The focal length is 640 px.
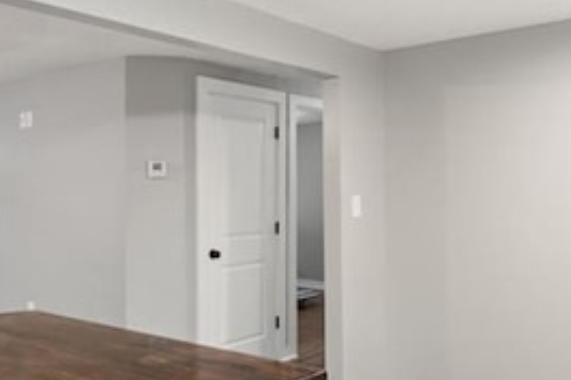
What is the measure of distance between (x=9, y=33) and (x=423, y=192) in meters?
2.49

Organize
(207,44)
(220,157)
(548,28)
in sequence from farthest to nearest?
(220,157), (548,28), (207,44)

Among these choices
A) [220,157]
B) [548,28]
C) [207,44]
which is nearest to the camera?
[207,44]

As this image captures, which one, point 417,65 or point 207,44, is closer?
point 207,44

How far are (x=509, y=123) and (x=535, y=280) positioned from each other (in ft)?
2.79

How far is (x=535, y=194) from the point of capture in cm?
339

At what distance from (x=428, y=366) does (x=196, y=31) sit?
2337mm

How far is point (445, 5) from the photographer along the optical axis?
120 inches

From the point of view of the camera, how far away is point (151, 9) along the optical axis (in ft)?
8.45

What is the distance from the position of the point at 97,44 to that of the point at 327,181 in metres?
1.54

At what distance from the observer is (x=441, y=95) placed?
3.75 meters

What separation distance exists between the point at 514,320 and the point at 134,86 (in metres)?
2.62

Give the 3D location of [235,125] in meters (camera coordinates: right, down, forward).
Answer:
(-0.35, -0.44, 4.39)

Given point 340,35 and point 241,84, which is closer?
point 340,35

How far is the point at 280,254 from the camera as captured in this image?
4711 mm

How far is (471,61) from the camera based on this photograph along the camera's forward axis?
3.63 metres

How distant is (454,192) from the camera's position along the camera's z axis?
3.67m

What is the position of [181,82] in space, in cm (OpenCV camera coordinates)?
(-66, -67, 406)

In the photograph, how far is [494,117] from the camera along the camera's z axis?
3.54 m

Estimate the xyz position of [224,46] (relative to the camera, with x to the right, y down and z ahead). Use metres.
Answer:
(-0.28, -0.65, 2.92)

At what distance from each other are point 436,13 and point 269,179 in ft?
6.07

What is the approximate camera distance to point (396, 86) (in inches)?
155
